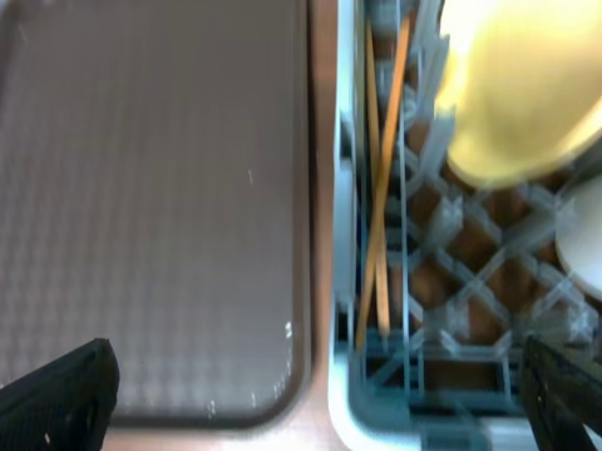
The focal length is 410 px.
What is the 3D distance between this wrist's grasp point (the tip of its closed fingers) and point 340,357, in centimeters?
10.1

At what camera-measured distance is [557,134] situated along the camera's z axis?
0.183 meters

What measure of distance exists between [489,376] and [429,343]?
1.63 inches

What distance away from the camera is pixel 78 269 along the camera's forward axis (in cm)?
31.8

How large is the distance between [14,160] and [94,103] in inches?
3.33

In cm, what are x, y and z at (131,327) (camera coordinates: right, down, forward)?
(-12.4, 7.5, 30.0)

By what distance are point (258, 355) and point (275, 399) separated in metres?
0.031

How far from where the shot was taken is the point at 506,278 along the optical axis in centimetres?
26.8

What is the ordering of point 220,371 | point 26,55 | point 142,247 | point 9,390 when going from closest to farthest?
1. point 9,390
2. point 220,371
3. point 142,247
4. point 26,55

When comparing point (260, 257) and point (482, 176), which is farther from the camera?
point (260, 257)

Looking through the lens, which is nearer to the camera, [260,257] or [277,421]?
[277,421]

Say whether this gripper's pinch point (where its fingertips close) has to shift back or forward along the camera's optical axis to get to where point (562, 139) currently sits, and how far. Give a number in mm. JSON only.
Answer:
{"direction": "forward", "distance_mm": 82}

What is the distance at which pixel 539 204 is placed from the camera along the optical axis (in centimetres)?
27.1

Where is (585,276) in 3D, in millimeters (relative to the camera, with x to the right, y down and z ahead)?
(176, 32, 247)

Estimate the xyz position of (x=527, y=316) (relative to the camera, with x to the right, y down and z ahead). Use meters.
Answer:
(0.147, 0.059, 0.260)

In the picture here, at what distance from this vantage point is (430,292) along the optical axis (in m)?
0.274

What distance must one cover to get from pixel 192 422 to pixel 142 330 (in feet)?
0.244

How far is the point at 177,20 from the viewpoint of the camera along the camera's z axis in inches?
14.48

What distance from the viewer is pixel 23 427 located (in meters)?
0.067

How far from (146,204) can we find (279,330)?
0.145m

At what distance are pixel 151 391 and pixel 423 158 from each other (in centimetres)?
24.4

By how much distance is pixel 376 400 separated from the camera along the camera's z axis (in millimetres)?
260

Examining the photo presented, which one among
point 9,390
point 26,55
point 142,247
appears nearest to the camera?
point 9,390

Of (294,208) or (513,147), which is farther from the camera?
(294,208)

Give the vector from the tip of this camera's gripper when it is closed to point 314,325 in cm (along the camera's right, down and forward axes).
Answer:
(0.7, 3.4, 18.6)

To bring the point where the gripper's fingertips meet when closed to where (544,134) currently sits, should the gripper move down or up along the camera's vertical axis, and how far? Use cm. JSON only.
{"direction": "up", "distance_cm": 7.9}

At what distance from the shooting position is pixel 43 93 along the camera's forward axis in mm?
368
